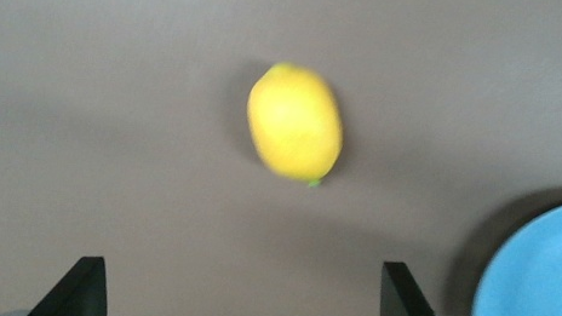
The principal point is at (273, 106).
Query: Using the camera axes x right, y down, z forward, what are the x, y, z coordinates of the lemon in millimeters?
Result: (14, 9, 319)
